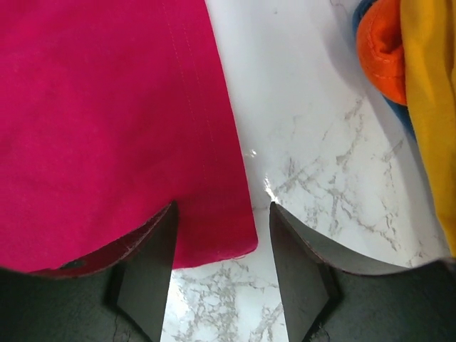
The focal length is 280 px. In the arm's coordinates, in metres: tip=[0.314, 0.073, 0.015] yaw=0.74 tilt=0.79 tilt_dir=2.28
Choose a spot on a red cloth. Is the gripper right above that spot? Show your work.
Red cloth: at (117, 127)
Going straight down, the gripper lands at: (222, 209)
Gap right in the image ≈ -0.054 m
Gap up in the image ≈ 0.044 m
Image right, in the arm's axes = (cos(yaw), sin(yaw)) = (cos(0.74), sin(0.74)) = (0.738, 0.674)
Image up, in the arm's axes = (-sin(yaw), cos(yaw)) = (-0.674, 0.738)
Move = gap right × image right + gap up × image up = -0.054 × (0.738, 0.674) + 0.044 × (-0.674, 0.738) = (-0.070, -0.004) m
New position = tip + move = (0.314, 0.073) + (-0.070, -0.004) = (0.244, 0.069) m
Length of the move = √((-0.070)² + (-0.004)²) = 0.070 m
Lined up (within 0.02 m)? 0.070 ≥ 0.02, so no
